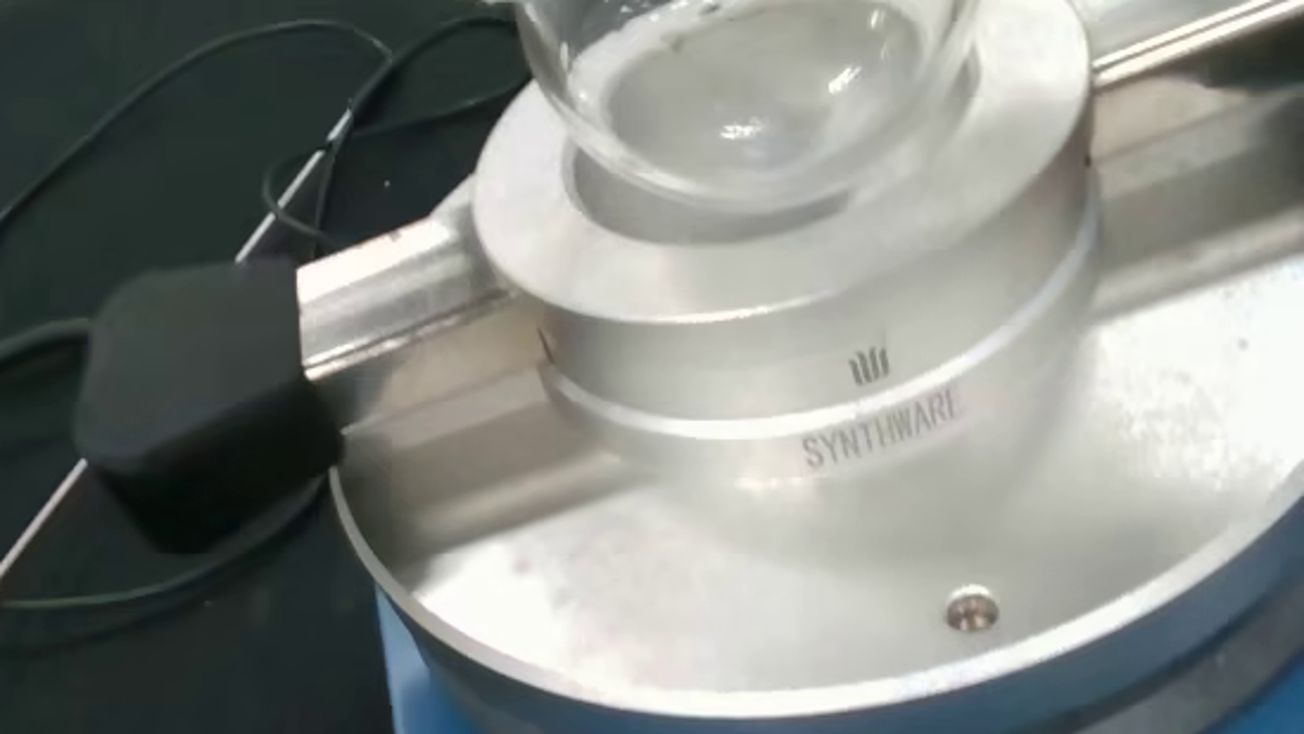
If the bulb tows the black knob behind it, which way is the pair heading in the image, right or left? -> right
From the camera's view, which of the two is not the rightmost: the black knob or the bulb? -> the black knob
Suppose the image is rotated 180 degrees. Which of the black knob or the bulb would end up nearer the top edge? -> the black knob
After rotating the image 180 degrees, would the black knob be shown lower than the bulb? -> no
